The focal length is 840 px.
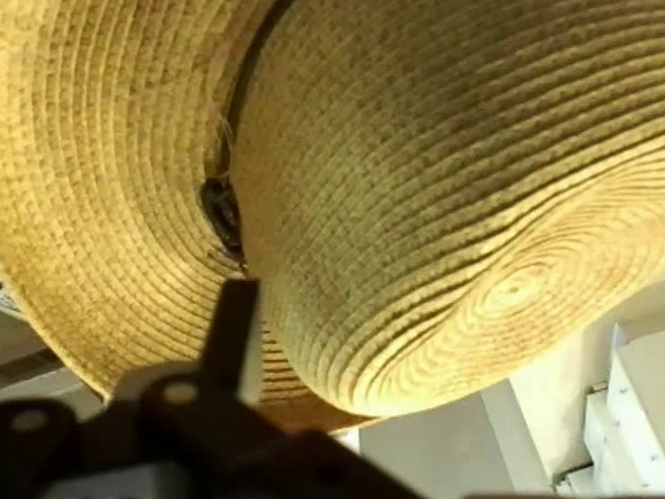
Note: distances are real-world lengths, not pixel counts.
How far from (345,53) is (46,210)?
114mm

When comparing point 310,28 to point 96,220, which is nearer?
point 310,28

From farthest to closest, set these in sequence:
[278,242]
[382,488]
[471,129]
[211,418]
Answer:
[278,242]
[471,129]
[211,418]
[382,488]

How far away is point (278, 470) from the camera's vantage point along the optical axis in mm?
93

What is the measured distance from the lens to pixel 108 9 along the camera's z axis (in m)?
0.242

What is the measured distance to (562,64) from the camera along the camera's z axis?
211mm

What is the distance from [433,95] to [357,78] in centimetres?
2.3

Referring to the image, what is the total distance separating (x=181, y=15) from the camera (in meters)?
0.246

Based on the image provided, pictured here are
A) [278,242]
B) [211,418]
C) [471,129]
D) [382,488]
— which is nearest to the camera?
[382,488]

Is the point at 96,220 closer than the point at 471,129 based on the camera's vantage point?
No

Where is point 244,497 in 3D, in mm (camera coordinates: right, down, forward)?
(-10, 27, 92)

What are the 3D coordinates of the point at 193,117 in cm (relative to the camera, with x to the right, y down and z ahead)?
(-4.6, -4.4, 27.6)

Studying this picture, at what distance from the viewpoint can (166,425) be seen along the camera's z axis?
11.0 centimetres

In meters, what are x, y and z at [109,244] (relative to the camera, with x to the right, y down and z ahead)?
(-0.078, -0.002, 0.293)

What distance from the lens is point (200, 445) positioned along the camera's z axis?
10.4 centimetres

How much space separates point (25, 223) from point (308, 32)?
0.360ft

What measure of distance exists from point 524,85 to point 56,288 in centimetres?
16.8

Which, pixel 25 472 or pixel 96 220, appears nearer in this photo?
pixel 25 472

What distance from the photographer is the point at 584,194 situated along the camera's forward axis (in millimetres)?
220

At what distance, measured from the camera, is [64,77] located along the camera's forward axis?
0.252 m

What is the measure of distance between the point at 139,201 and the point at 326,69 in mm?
94

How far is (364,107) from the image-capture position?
225 millimetres

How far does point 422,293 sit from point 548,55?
70mm
